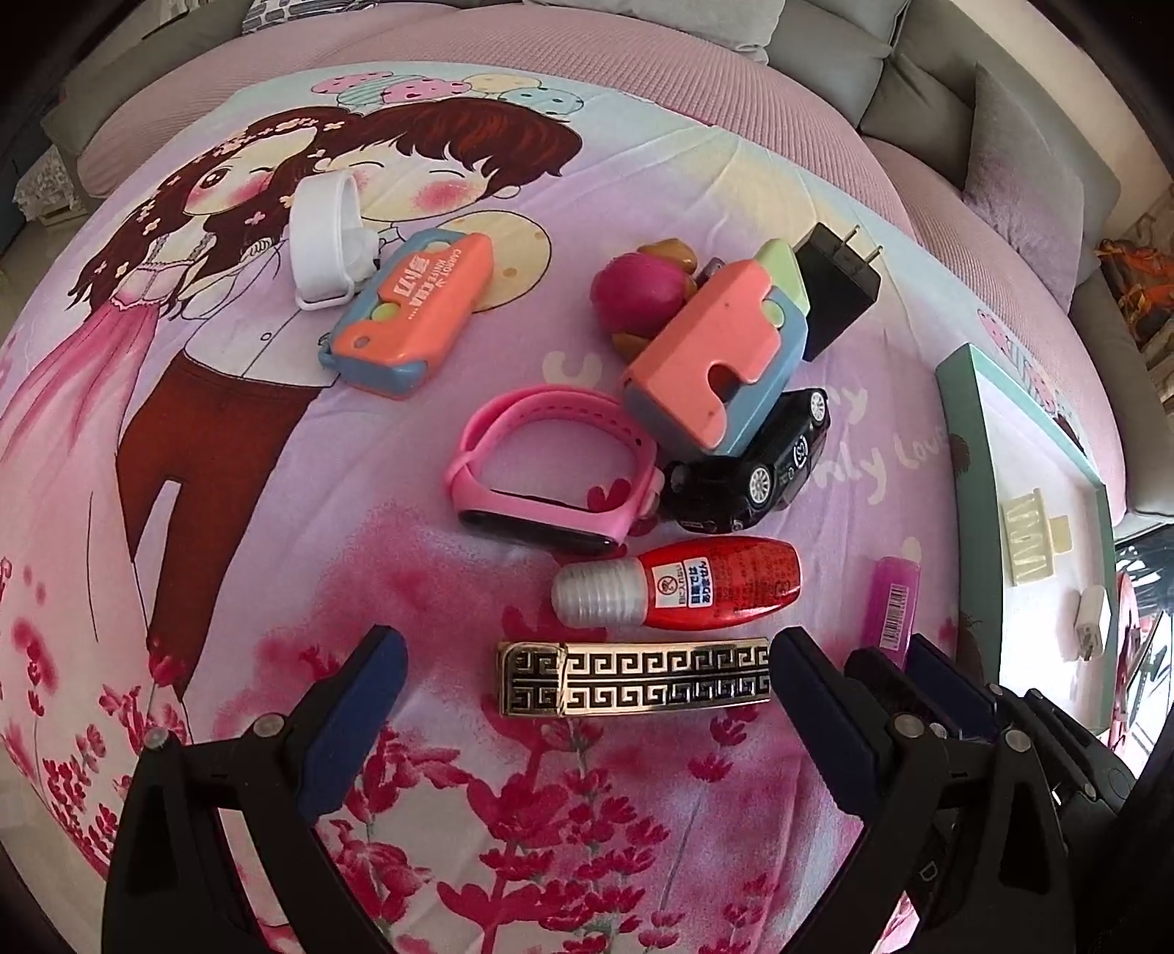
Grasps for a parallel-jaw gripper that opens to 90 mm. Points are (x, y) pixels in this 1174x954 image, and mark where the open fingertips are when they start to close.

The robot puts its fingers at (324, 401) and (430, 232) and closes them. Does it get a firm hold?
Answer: Yes

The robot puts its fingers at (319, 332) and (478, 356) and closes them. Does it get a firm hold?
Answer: Yes

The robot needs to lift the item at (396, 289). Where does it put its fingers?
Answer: [[320, 391], [499, 255]]

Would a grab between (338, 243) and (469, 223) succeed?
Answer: No

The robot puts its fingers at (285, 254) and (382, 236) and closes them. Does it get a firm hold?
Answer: Yes

